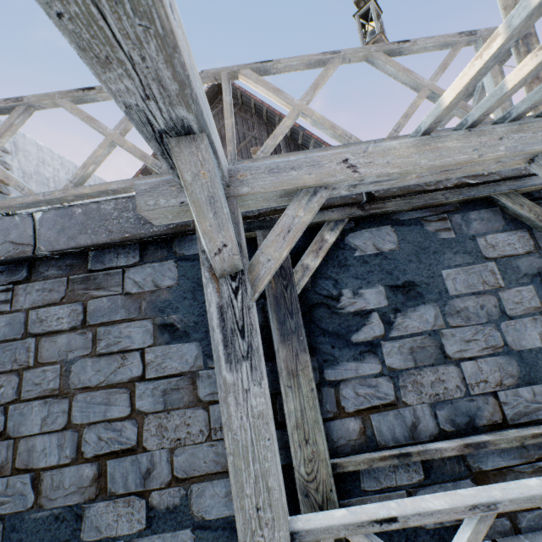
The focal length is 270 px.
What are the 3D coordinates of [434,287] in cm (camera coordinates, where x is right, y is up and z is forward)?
(140, -14, 232)

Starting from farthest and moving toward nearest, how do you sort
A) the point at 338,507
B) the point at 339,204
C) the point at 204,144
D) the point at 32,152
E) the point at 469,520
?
the point at 32,152 > the point at 339,204 > the point at 338,507 > the point at 469,520 > the point at 204,144

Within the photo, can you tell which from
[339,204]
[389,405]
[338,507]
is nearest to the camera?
[338,507]

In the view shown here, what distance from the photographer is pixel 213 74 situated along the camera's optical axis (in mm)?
2566

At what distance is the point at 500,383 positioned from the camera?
2094 millimetres

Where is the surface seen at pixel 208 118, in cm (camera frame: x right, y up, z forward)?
(-25, 62, 110)

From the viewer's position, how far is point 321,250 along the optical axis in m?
2.37

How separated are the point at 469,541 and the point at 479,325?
1.42 meters

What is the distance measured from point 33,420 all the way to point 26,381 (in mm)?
312

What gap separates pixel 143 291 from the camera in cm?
239

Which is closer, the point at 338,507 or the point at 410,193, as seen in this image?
the point at 338,507

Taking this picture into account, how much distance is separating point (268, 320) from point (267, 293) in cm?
24

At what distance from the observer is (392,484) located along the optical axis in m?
1.93

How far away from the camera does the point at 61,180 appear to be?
596 cm

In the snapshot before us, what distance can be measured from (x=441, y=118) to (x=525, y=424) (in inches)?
88.7

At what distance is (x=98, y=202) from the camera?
2354 millimetres

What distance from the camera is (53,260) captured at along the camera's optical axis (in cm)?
250

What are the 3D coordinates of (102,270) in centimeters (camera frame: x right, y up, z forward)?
(-152, 0, 246)

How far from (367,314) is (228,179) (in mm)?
1554

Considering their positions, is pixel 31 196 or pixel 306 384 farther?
pixel 31 196

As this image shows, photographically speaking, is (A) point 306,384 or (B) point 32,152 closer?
(A) point 306,384

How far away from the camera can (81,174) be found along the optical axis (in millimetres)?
2469

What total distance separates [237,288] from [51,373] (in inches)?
75.0
